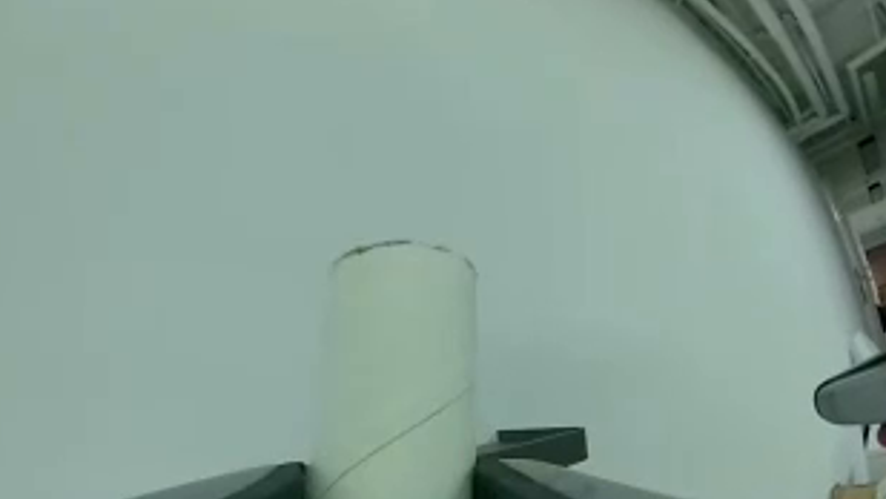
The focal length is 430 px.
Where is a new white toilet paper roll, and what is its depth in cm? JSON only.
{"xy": [394, 445], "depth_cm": 10.5}
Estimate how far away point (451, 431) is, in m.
0.110
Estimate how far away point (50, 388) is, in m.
0.213
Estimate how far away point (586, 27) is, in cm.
82.0
